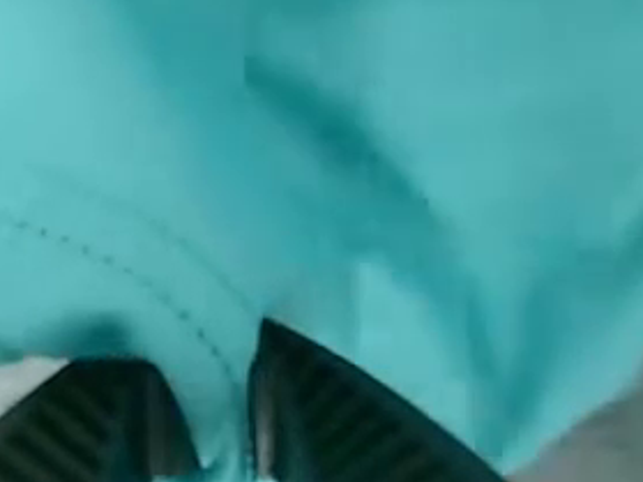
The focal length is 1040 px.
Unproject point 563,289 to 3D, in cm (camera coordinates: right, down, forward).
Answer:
(4.3, 0.8, 18.7)

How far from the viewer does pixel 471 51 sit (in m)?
0.18

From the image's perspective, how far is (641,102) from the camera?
0.588 ft

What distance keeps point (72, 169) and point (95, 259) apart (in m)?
0.01

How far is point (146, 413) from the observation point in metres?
0.12

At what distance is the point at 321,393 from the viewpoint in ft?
0.39

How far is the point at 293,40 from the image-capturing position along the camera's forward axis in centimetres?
17.4

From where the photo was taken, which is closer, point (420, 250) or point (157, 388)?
point (157, 388)

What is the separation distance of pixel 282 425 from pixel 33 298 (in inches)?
1.33

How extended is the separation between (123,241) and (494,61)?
8.1 cm

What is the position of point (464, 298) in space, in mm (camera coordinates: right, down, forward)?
(25, 10, 187)

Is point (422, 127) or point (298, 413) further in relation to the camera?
point (422, 127)

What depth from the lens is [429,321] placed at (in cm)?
18.5

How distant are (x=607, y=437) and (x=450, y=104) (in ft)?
0.26

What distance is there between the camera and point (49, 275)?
124mm

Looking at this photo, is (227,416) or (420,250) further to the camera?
(420,250)

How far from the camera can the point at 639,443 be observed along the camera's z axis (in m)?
0.21

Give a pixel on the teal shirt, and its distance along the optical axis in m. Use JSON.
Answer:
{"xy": [420, 1], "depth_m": 0.174}
